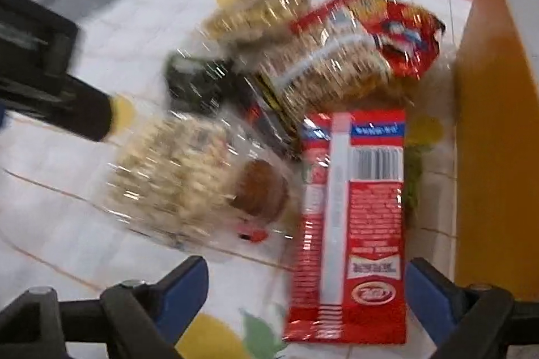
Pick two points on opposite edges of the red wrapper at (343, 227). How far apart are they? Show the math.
Physical span ~ 4.8 cm
Opposite edges: (301, 227), (402, 227)
Apparent span = 402 - 301 = 101 px
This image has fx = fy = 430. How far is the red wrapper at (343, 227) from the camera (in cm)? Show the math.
Distance = focal length * physical span / apparent span = 430 * 4.8 / 101 = 20.4 cm
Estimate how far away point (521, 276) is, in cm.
12.6
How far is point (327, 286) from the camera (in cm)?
18.9
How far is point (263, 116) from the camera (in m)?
0.265
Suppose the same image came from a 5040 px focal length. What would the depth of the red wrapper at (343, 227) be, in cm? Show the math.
Distance = focal length * physical span / apparent span = 5040 * 4.8 / 101 = 239.5 cm
